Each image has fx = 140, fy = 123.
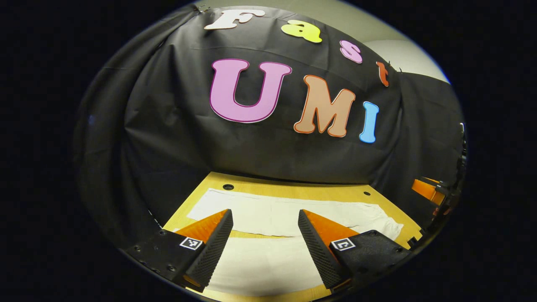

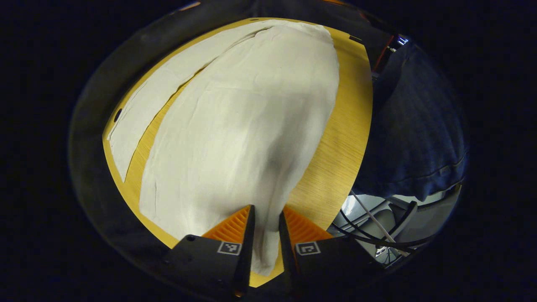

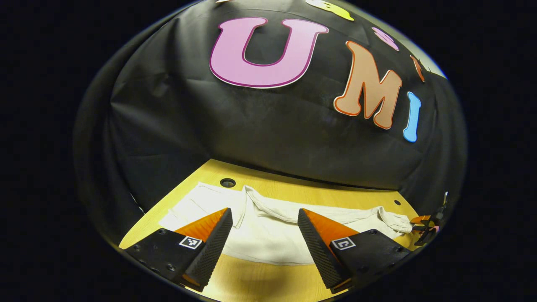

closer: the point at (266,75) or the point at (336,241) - the point at (336,241)
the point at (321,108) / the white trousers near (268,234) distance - 39 cm
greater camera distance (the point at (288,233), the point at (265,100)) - the point at (265,100)
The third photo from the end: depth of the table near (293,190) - 60 cm
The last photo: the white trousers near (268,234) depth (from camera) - 26 cm
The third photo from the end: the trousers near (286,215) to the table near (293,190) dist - 20 cm
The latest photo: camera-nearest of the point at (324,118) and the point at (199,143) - the point at (324,118)
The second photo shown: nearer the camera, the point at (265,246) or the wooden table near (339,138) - the point at (265,246)
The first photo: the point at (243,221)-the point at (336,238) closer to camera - the point at (336,238)
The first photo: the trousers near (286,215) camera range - 42 cm
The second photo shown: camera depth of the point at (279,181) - 14 cm
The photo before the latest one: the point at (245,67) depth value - 17 cm
